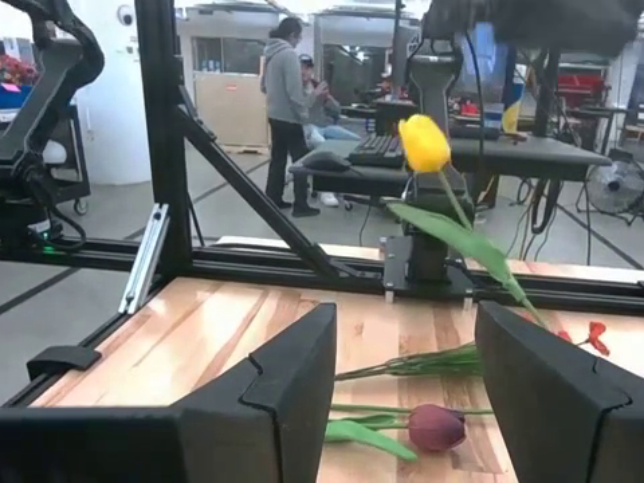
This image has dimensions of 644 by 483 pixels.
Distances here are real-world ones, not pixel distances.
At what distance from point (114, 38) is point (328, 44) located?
185.8 centimetres

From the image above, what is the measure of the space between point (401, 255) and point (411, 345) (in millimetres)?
209

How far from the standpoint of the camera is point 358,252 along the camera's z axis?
2.413ft

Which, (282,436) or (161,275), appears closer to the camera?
(282,436)

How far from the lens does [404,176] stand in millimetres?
1069

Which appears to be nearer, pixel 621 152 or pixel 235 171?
pixel 235 171

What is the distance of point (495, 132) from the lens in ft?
3.98

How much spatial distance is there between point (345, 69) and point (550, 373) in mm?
4534

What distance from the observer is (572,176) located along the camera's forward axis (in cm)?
100.7

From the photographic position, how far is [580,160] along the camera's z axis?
3.251 ft

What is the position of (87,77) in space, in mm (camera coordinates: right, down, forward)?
(-355, -251, 702)

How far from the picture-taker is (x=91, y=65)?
69.9 centimetres

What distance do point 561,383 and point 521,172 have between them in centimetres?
106.4

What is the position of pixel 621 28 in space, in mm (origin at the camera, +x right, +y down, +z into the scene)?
(195, -139, 263)

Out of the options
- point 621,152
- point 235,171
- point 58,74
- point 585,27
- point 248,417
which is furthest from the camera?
point 621,152

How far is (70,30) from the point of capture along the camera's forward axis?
2.134 feet

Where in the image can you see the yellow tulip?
(424,142)

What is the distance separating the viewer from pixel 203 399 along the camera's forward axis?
2.46 inches
